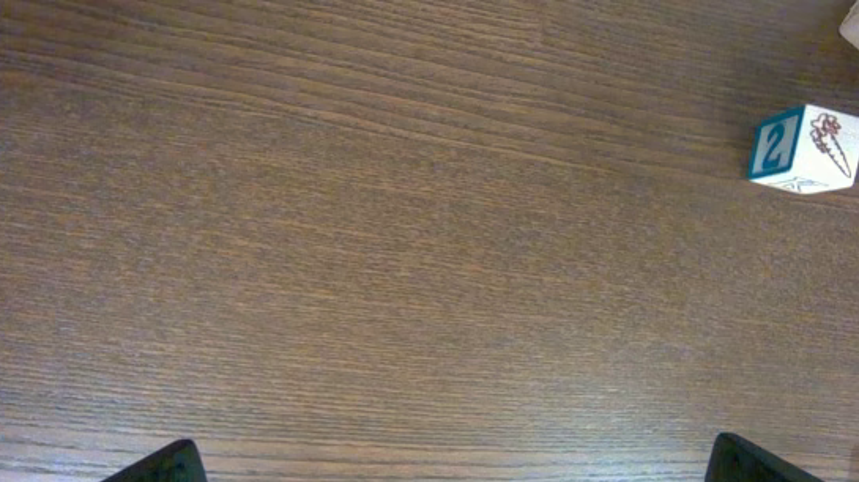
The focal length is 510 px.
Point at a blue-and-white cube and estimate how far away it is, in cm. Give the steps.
Location: (810, 139)
Endpoints: (796, 191), (817, 107)
Size in pixels = sqrt((817 - 796)^2 + (191 - 107)^2) = 87 px
Physical size ≈ 3.7 cm
Distance = focal length * physical size / size in pixels = 510 * 3.7 / 87 = 21.7 cm
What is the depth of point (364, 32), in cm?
22.4
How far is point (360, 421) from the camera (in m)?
0.231
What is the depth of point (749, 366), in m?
0.253
